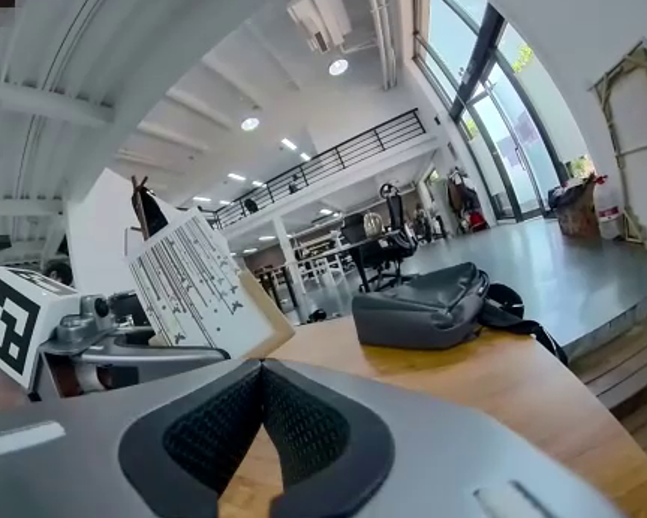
**Question:** Work out how far the spot at pixel <399, 123> is from the camera's viewpoint.
**Answer:** Roughly 572 cm from the viewpoint.

**Question:** Hey, which is nearer the camera, the spot at pixel <280, 387> or the point at <196, 285>?
**Answer:** The spot at pixel <280, 387> is the nearer one.

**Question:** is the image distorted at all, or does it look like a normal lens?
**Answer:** It's a wide-angle view with obvious fisheye distortion, so straight lines bend towards the edges.

**Question:** What's the camera's distance to the spot at pixel <276, 401>?
**Answer:** It's about 9 cm away.

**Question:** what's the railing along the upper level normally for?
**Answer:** stopping people from falling

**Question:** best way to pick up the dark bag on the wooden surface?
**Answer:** grip the strap or a fabric fold

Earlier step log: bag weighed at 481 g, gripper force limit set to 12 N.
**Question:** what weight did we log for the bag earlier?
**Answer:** The bag was logged at 481 g.

**Question:** does the spot at pixel <117, 216> exceed 100 cm in distance from the camera
**Answer:** yep

